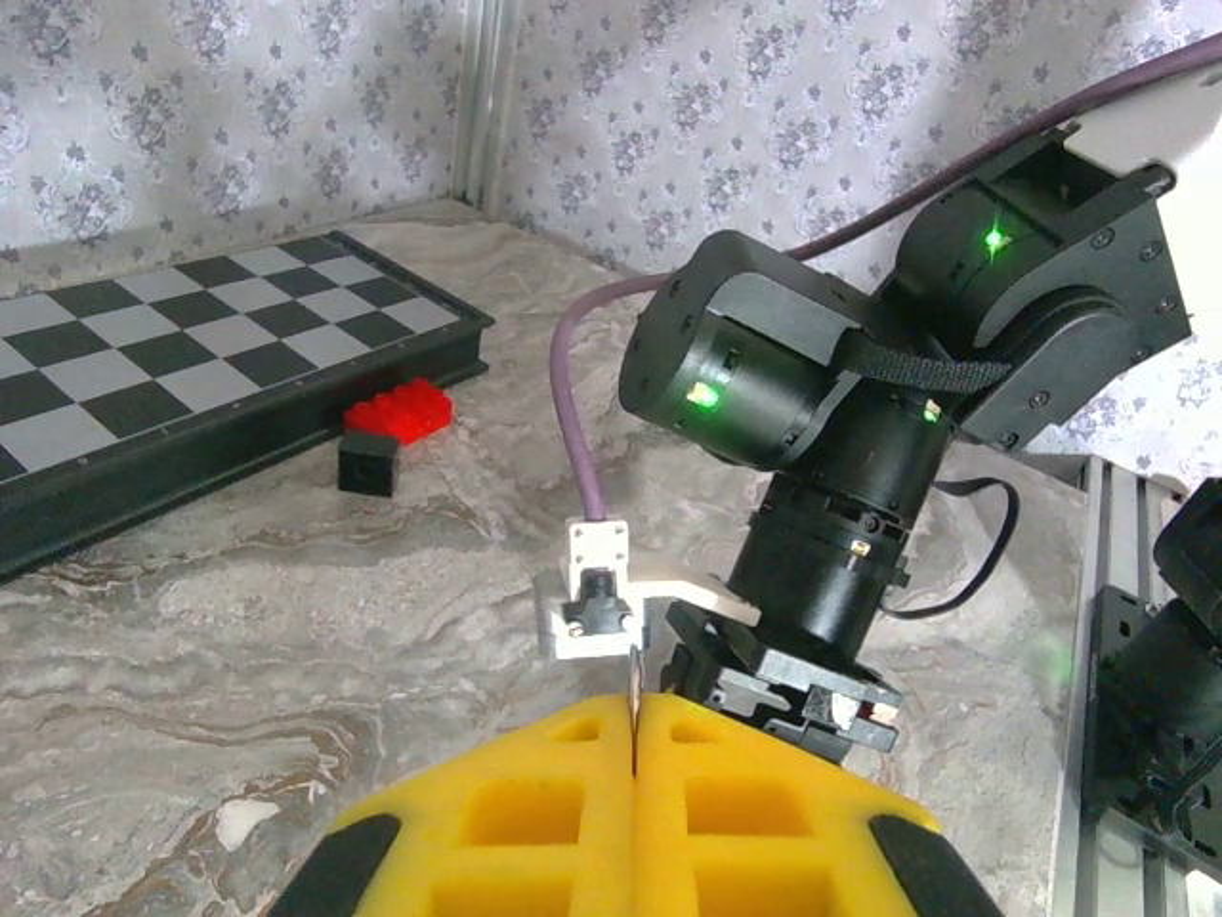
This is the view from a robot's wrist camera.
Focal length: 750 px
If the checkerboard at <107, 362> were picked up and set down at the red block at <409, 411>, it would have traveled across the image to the right.
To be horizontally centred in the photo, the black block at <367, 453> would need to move right.
